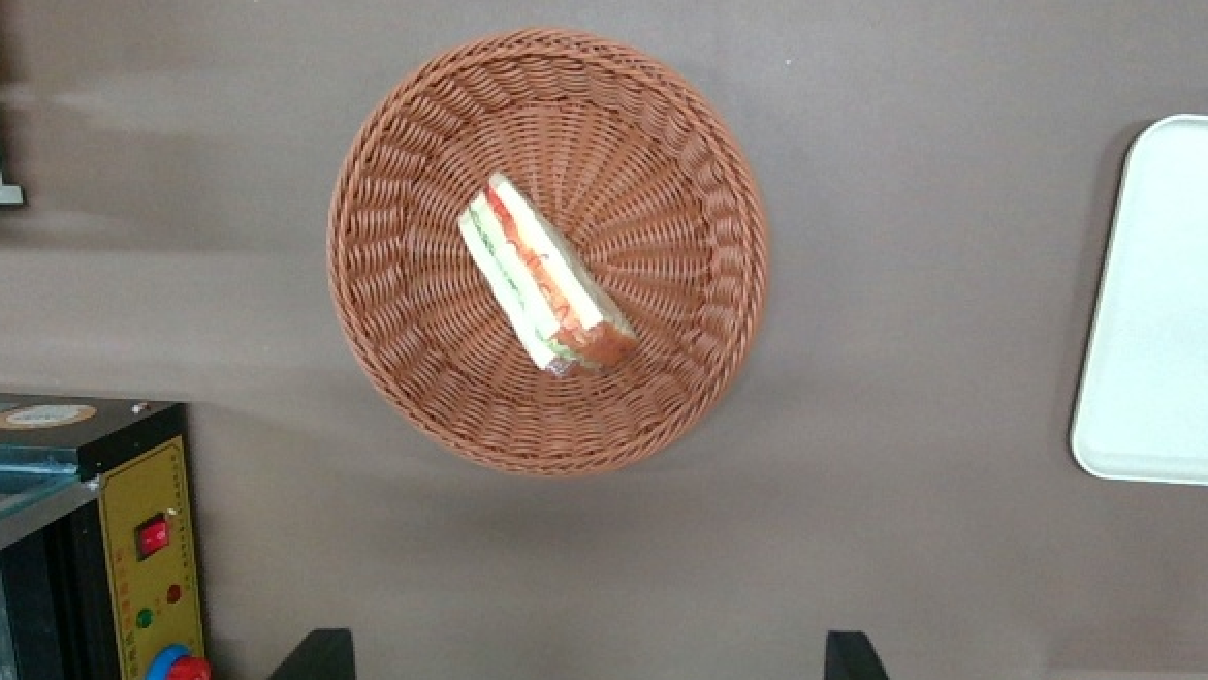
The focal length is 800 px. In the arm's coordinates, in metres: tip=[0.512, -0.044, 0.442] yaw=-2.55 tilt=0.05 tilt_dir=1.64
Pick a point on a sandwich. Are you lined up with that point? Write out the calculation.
Sandwich: at (564, 319)
Spot straight below the gripper: (650, 336)
Gap right in the picture ≈ -0.046 m
Gap up in the picture ≈ 0.026 m
Picture right, in the arm's axes = (cos(yaw), sin(yaw)) = (cos(-2.55), sin(-2.55)) = (-0.830, -0.558)
Picture up, in the arm's axes = (-sin(yaw), cos(yaw)) = (0.558, -0.830)
Move = gap right × picture right + gap up × picture up = -0.046 × (-0.830, -0.558) + 0.026 × (0.558, -0.830) = (0.053, 0.004) m
New position = tip + move = (0.512, -0.044) + (0.053, 0.004) = (0.565, -0.040) m
Length of the move = √(0.053² + 0.004²) = 0.053 m
Lined up (within 0.02 m)? 0.053 ≥ 0.02, so no
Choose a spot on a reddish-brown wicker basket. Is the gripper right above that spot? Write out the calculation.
Reddish-brown wicker basket: at (620, 153)
Spot straight below the gripper: (650, 336)
Gap right in the picture ≈ -0.018 m
Gap up in the picture ≈ 0.128 m
Picture right, in the arm's axes = (cos(yaw), sin(yaw)) = (cos(-2.55), sin(-2.55)) = (-0.830, -0.558)
Picture up, in the arm's axes = (-sin(yaw), cos(yaw)) = (0.558, -0.830)
Move = gap right × picture right + gap up × picture up = -0.018 × (-0.830, -0.558) + 0.128 × (0.558, -0.830) = (0.086, -0.096) m
New position = tip + move = (0.512, -0.044) + (0.086, -0.096) = (0.598, -0.140) m
Length of the move = √(0.086² + (-0.096)²) = 0.129 m
Lined up (within 0.02 m)? 0.129 ≥ 0.02, so no
